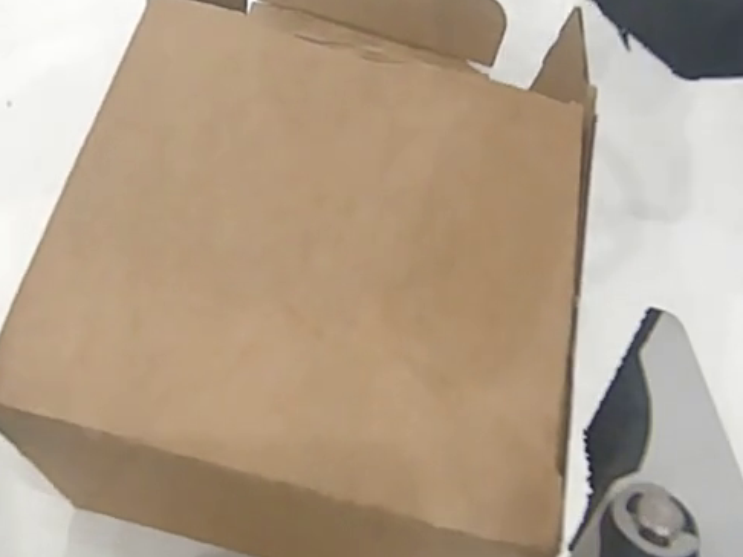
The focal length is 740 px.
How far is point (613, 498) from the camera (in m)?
0.084
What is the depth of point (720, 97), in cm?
24.4
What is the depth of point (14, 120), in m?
0.215
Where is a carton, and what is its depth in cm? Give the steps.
Location: (292, 317)
Edges: (62, 194), (574, 326)
Apparent span = sqrt((574 - 62)^2 + (326 - 194)^2) = 529 px
Physical span: about 7.8 cm
Depth = focal length * physical span / apparent span = 740 * 7.8 / 529 = 10.9 cm
